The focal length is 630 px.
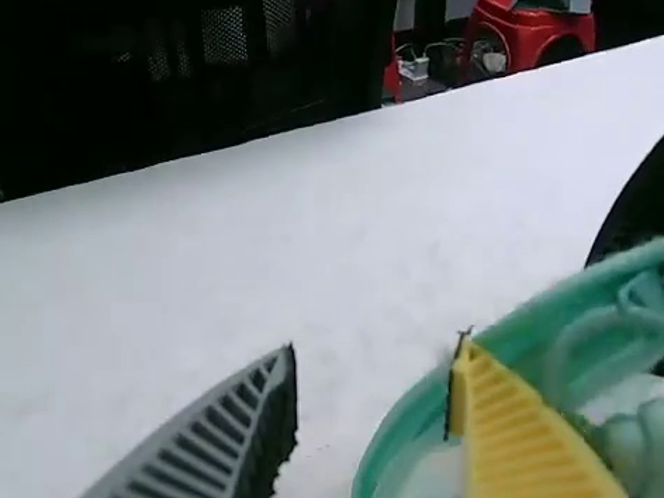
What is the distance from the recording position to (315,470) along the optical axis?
0.328 metres

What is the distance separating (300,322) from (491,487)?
0.318 m

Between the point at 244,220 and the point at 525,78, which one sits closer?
the point at 244,220

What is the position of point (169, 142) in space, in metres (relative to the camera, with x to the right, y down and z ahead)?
(-0.178, -0.116, 0.695)

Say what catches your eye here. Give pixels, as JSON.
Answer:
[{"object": "small charm", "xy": [639, 450]}]

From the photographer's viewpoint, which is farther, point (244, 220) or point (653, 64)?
point (653, 64)

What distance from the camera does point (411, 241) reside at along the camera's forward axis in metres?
0.466

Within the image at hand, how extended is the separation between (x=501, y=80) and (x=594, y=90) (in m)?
0.091

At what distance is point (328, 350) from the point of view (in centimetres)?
38.9

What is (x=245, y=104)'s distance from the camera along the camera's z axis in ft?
2.290

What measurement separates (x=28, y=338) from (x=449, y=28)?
6.890 ft

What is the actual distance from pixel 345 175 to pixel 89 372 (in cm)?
25.7

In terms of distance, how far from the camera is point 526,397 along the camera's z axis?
0.117 metres

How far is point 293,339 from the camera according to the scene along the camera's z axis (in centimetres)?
39.8

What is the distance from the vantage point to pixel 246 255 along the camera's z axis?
18.27 inches

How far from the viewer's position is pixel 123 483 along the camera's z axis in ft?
0.301

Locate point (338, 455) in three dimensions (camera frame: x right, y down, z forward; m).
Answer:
(0.003, 0.107, 0.333)

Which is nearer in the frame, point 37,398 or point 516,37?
point 37,398
